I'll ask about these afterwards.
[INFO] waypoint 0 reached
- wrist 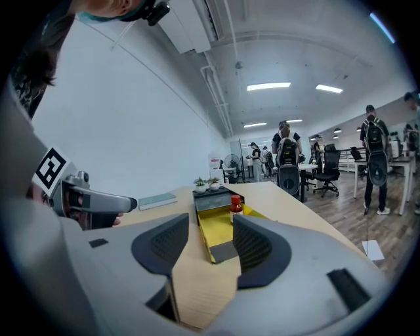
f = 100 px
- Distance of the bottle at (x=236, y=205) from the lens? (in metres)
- approx. 0.31 m
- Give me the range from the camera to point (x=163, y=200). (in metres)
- approx. 0.60 m
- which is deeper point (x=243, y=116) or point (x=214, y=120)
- point (x=243, y=116)
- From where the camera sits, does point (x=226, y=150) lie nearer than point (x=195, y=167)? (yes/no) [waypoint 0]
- no
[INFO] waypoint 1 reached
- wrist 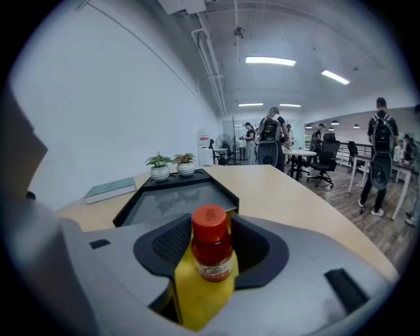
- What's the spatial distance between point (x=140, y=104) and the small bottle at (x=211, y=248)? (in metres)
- approx. 1.13 m
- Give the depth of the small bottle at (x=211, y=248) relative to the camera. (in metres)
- approx. 0.09 m
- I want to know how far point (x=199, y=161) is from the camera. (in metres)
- approx. 2.31 m
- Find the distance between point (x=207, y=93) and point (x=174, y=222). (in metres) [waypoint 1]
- approx. 4.63 m
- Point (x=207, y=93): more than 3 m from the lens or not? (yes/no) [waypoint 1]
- yes
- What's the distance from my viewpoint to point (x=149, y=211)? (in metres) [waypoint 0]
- approx. 0.49 m
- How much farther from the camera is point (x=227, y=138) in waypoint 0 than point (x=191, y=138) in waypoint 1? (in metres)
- 3.31 m
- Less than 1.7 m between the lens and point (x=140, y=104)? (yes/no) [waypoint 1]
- yes
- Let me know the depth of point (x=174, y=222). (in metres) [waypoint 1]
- approx. 0.08 m
